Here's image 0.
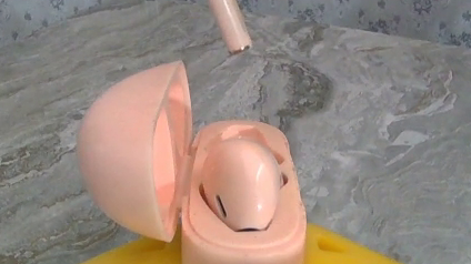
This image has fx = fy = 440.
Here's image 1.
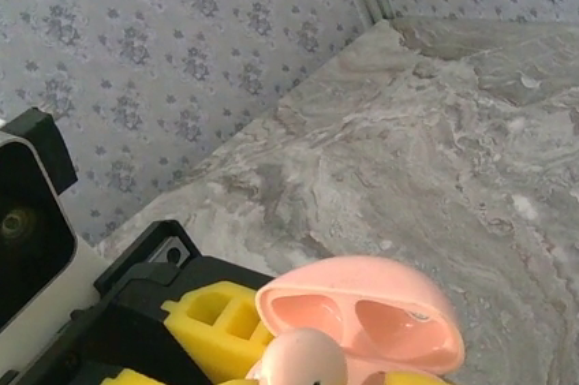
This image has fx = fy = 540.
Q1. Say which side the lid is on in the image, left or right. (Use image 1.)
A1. right

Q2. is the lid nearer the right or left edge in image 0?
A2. left

